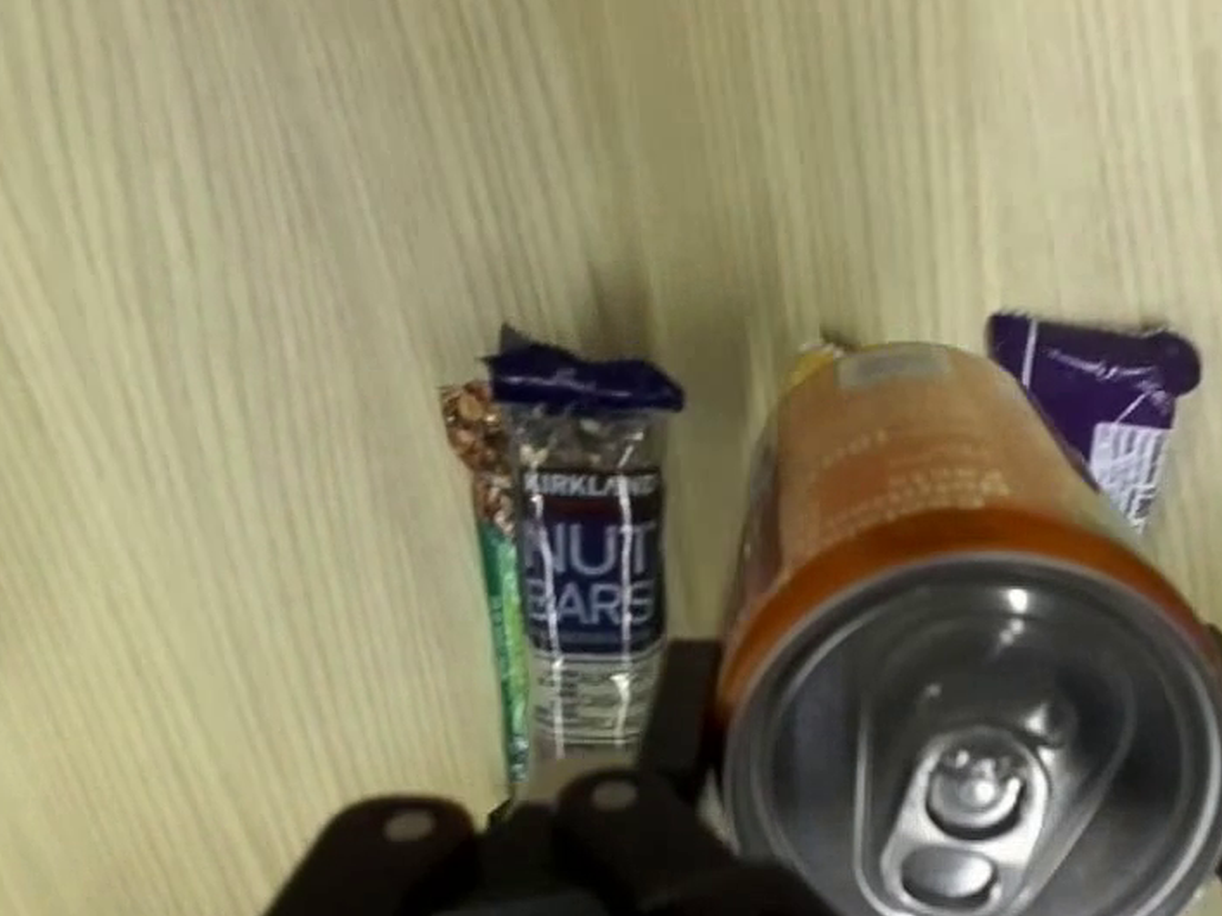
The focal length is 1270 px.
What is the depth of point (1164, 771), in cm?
13.8
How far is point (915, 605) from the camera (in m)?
0.137
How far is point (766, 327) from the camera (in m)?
0.309
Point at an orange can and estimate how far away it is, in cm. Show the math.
Position in the image: (982, 745)
Endpoints: (725, 663), (1215, 663)
Size in the image = 1215 - 725 = 490 px
Real size: about 5.2 cm
Depth = focal length * real size / size in the image = 1270 * 5.2 / 490 = 13.5 cm
